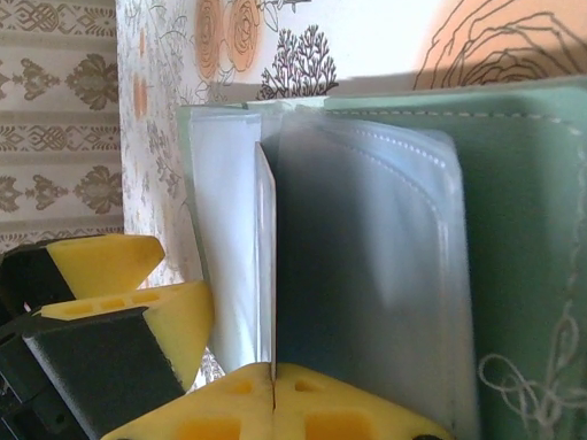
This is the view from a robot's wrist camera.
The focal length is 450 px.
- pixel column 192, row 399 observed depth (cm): 7.4
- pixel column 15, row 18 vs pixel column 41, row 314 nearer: pixel column 41, row 314
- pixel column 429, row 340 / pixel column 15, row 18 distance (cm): 58.8
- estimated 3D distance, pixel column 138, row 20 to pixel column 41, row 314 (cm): 26.5
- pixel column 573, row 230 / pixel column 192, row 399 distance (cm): 6.1
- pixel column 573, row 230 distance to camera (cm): 5.2
